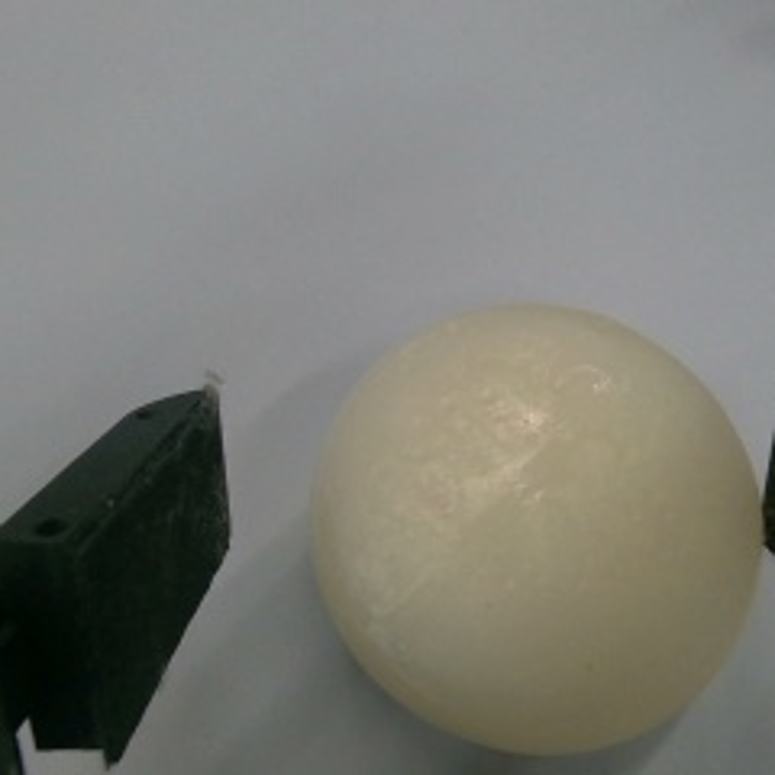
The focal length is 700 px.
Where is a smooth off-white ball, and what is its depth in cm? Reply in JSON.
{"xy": [540, 498], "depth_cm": 9.4}
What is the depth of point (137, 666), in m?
0.073
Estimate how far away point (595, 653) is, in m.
0.088
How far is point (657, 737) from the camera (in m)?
0.114
